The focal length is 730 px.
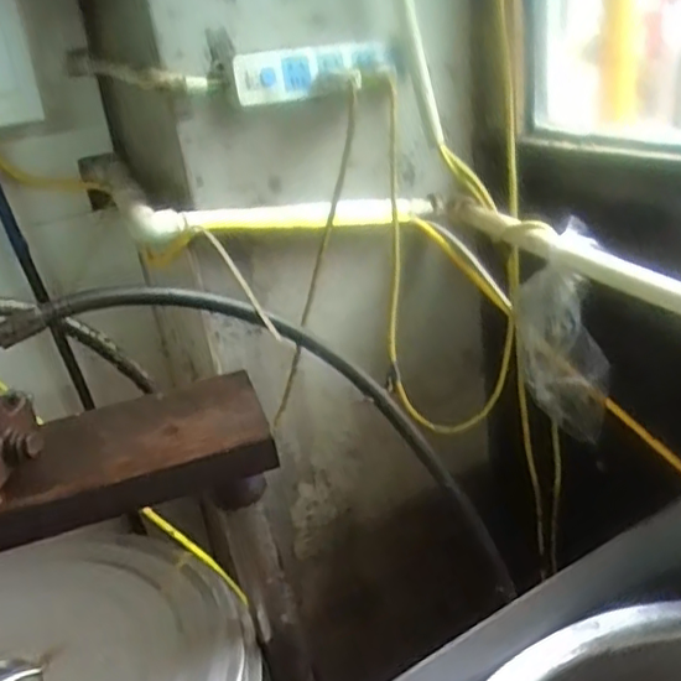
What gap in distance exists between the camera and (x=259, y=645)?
781 millimetres

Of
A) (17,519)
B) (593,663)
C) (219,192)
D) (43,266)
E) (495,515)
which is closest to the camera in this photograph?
(17,519)

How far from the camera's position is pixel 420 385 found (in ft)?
3.449

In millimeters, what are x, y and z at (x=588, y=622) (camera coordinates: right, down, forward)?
(237, 269, 695)

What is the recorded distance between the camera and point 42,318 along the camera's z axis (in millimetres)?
568

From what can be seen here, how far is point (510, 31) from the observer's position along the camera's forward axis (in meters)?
0.856

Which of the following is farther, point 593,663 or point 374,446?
point 374,446

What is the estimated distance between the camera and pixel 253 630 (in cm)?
78.8

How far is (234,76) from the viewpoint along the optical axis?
0.732 metres

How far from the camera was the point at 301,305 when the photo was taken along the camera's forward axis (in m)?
0.842

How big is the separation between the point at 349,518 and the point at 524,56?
26.39 inches

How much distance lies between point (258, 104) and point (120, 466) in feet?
1.270

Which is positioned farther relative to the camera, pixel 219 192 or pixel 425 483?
pixel 425 483

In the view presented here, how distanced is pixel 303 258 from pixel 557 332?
0.286 m

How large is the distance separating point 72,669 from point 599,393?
2.025 ft

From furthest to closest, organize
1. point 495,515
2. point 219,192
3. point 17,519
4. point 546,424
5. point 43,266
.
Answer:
point 495,515 → point 43,266 → point 546,424 → point 219,192 → point 17,519

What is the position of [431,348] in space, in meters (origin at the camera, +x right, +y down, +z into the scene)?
(0.129, 0.011, 1.035)

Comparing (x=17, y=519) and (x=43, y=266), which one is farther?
(x=43, y=266)

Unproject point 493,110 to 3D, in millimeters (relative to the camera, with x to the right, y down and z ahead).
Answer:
(189, -284, 899)

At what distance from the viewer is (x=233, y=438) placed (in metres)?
0.608

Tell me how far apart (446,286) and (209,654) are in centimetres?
54.3

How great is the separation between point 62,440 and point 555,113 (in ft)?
2.283

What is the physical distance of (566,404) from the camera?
786 millimetres
